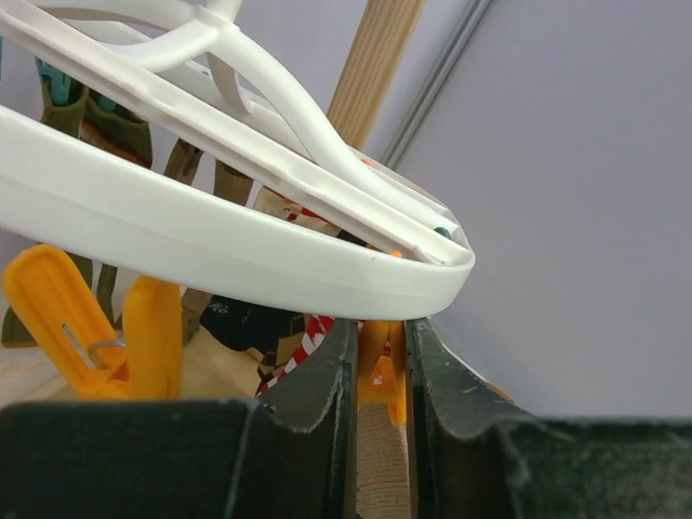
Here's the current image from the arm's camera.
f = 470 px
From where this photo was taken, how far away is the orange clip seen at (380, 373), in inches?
5.7 in
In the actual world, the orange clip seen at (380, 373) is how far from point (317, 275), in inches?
2.2 in
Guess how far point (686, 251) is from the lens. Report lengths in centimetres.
65.7 cm
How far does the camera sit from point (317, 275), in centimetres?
10.3 cm
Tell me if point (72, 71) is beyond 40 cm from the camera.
no
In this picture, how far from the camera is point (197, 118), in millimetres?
177 mm
